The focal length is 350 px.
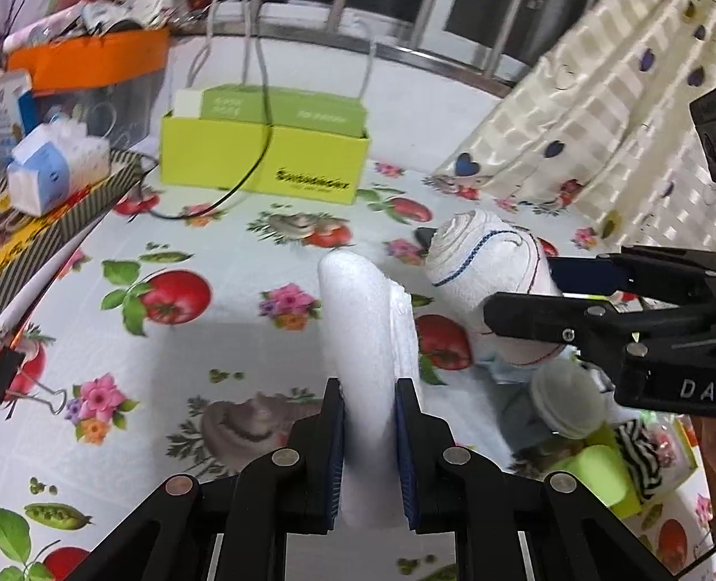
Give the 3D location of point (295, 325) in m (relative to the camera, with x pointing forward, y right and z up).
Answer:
(0.291, -0.053, -0.030)

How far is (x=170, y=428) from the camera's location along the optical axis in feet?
0.64

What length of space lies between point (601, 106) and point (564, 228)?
0.833 feet

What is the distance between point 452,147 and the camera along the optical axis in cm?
59.5

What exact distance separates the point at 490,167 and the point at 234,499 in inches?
25.55

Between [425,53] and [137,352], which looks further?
[425,53]

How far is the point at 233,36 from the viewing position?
45.9 cm

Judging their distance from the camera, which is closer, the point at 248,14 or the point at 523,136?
the point at 248,14

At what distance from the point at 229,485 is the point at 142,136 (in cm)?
68.0

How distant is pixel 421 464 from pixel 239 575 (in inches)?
1.93

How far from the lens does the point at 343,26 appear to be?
47.6 cm

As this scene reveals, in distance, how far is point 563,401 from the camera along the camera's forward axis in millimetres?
216

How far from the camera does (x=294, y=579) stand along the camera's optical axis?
14.6 cm

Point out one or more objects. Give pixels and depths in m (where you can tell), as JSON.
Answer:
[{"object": "orange box", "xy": [89, 58]}, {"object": "curtain", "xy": [624, 89], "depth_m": 0.392}, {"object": "lime-green box", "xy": [221, 145], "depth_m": 0.389}, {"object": "fruit-print tablecloth", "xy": [169, 384], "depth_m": 0.219}]

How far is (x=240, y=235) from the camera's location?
36.6cm

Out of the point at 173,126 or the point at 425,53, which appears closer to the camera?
the point at 173,126

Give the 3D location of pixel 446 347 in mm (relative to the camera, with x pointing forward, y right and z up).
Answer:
(314, 82, -53)

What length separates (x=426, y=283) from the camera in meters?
0.38
